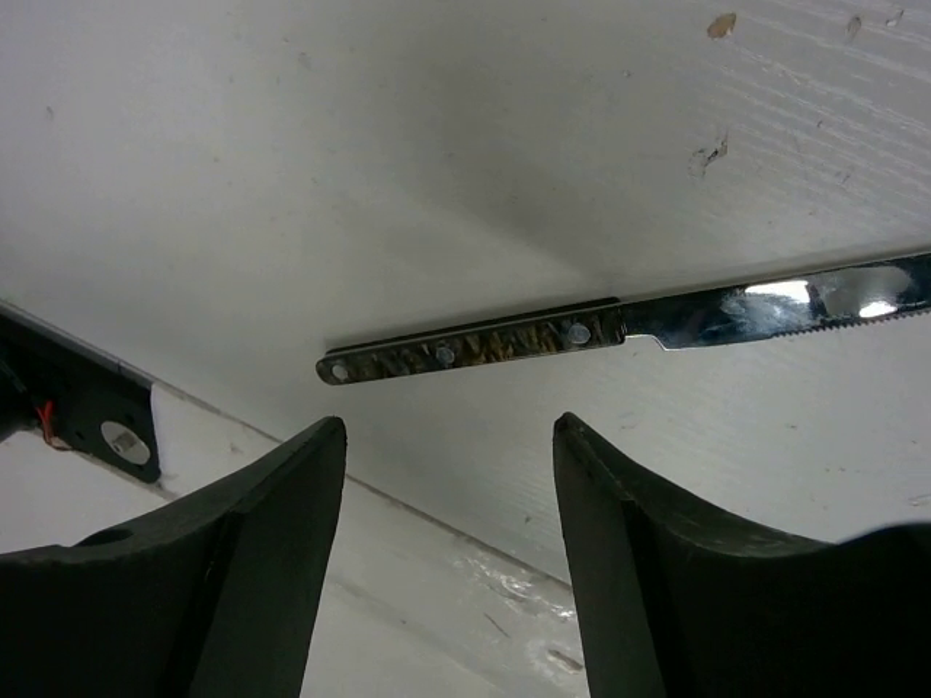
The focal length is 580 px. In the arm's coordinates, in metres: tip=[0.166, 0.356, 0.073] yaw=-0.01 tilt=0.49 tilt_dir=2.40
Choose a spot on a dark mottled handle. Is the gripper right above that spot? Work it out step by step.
Dark mottled handle: at (586, 326)
Going straight down, the gripper lands at: (503, 344)
Gap right in the image ≈ 0.025 m
Gap up in the image ≈ 0.012 m
Image right, in the arm's axes = (cos(yaw), sin(yaw)) = (cos(-0.01), sin(-0.01)) = (1.000, -0.010)
Image up, in the arm's axes = (-sin(yaw), cos(yaw)) = (0.010, 1.000)
Move = gap right × image right + gap up × image up = 0.025 × (1.000, -0.010) + 0.012 × (0.010, 1.000) = (0.025, 0.012) m
Target = tip + move = (0.166, 0.356) + (0.025, 0.012) = (0.191, 0.368) m
Distance to move = √(0.025² + 0.012²) = 0.028 m
Lined up (within 0.02 m)? 0.028 ≥ 0.02, so no
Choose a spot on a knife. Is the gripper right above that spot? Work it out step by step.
Knife: at (874, 291)
Going straight down, the gripper lands at: (503, 344)
Gap right in the image ≈ 0.094 m
Gap up in the image ≈ 0.033 m
Image right, in the arm's axes = (cos(yaw), sin(yaw)) = (cos(-0.01), sin(-0.01)) = (1.000, -0.010)
Image up, in the arm's axes = (-sin(yaw), cos(yaw)) = (0.010, 1.000)
Move = gap right × image right + gap up × image up = 0.094 × (1.000, -0.010) + 0.033 × (0.010, 1.000) = (0.094, 0.032) m
Target = tip + move = (0.166, 0.356) + (0.094, 0.032) = (0.260, 0.388) m
Distance to move = √(0.094² + 0.032²) = 0.099 m
Lined up (within 0.02 m)? 0.099 ≥ 0.02, so no
